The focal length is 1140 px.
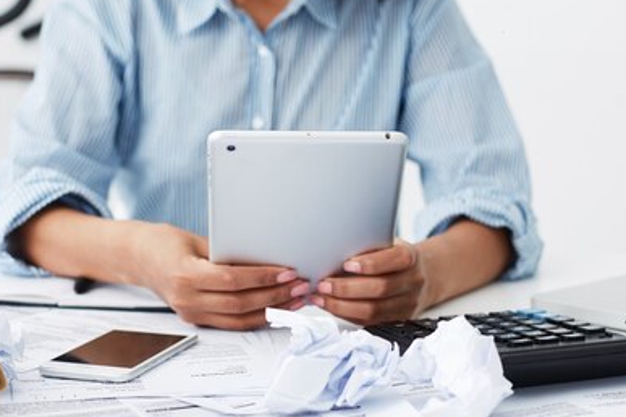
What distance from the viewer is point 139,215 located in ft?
4.90

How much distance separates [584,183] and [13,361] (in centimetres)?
203

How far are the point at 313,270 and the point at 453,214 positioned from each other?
0.34 meters

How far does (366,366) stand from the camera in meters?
0.68

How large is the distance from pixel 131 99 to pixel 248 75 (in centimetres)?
15

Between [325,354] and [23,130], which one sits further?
[23,130]

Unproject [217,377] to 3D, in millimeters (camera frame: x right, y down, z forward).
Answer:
(-63, 111, 757)

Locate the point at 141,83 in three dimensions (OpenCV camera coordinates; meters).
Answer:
(-0.22, -0.16, 1.45)

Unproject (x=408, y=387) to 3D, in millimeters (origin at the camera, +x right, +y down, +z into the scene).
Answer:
(60, 113, 728)

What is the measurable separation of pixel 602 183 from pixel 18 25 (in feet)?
4.90

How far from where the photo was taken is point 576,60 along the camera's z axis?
2531mm

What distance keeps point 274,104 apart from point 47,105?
294 millimetres

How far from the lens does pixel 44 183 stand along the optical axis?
47.3 inches

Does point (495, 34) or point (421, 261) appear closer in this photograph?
point (421, 261)

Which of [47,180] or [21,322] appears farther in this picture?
[47,180]

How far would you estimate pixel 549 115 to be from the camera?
2597 millimetres

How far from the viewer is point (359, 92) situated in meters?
1.48

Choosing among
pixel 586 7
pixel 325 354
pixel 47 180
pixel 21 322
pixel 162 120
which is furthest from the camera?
pixel 586 7

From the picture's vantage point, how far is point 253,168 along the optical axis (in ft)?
2.90

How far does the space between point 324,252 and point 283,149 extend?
113 millimetres

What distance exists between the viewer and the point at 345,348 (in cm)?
68

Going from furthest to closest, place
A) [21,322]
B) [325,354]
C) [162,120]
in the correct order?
[162,120]
[21,322]
[325,354]

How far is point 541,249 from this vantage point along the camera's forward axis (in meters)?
1.27
